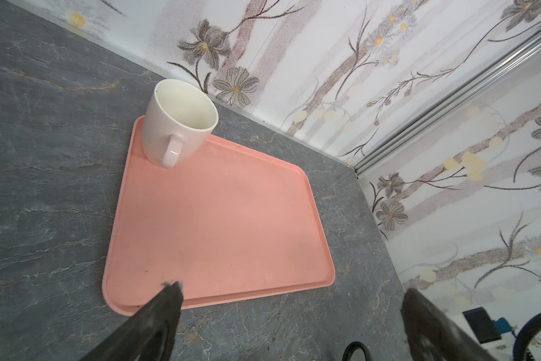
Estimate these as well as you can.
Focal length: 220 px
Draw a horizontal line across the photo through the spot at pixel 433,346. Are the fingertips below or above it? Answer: above
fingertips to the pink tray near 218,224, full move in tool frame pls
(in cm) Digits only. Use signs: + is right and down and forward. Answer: -11.0, 13.8, 21.4
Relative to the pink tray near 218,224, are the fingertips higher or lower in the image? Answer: lower
